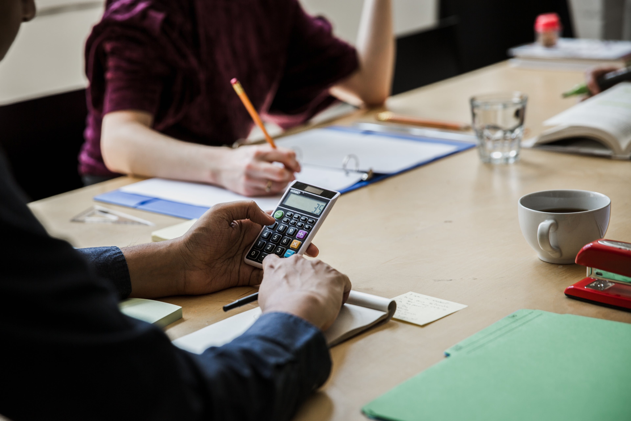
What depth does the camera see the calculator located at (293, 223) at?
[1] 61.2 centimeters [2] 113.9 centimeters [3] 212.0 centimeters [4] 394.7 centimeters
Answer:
[2]
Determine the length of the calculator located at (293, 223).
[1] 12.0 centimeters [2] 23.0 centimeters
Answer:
[1]
